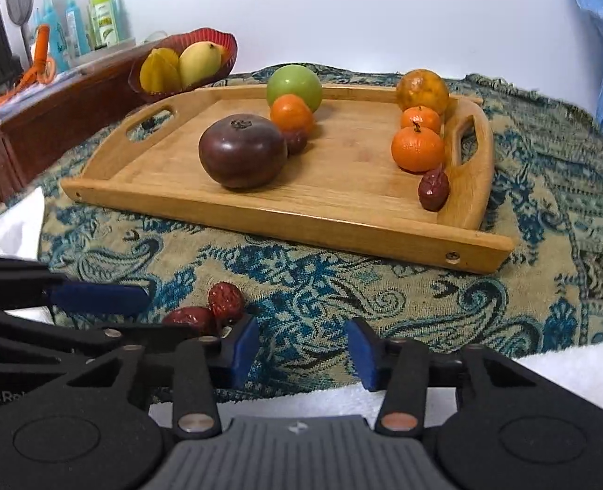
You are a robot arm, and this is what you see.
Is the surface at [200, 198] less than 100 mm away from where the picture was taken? no
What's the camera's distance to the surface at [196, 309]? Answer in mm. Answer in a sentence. The surface at [196, 309] has a depth from the camera of 180 mm.
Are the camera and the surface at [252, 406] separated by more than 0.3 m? no
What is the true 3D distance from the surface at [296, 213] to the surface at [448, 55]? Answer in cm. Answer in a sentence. The straight-line distance between the surface at [296, 213] and the surface at [448, 55] is 61.7 cm.
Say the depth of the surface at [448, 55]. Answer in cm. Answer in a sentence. Relative to the camera, the surface at [448, 55] sits at a depth of 59.1 cm.
